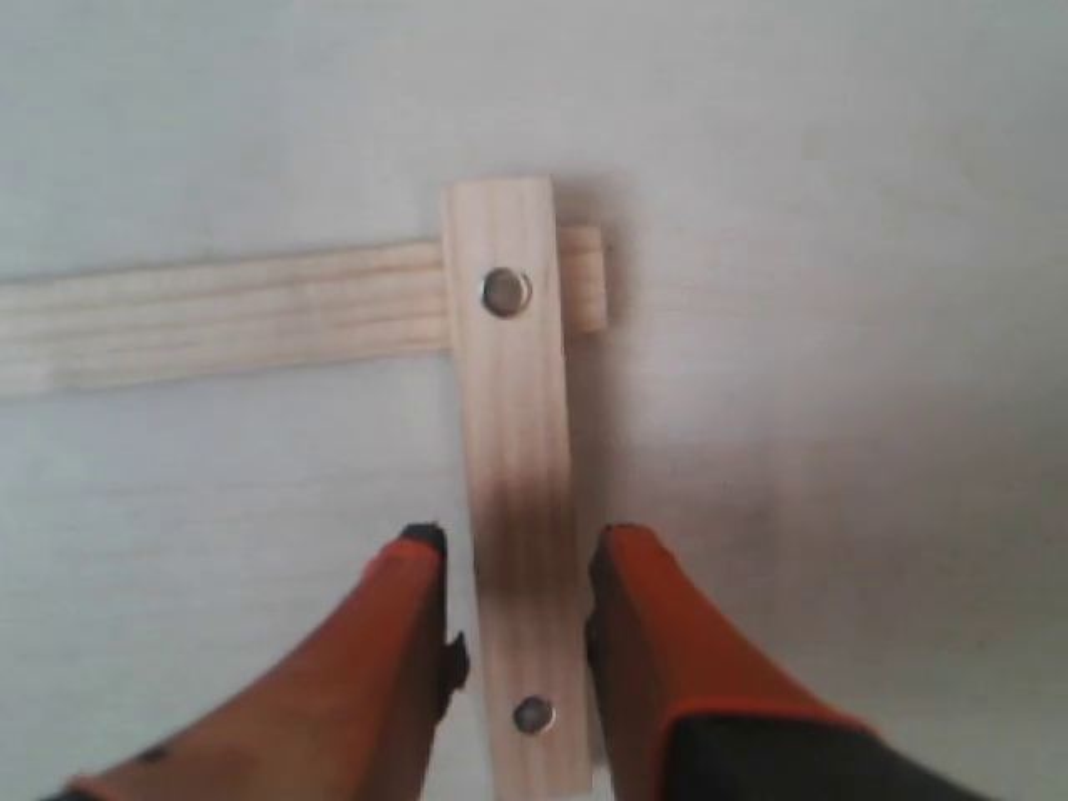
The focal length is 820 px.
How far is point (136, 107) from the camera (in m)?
0.14
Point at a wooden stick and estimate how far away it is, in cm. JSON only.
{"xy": [139, 326], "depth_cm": 13.6}
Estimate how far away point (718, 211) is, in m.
0.15
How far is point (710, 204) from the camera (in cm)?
14.7
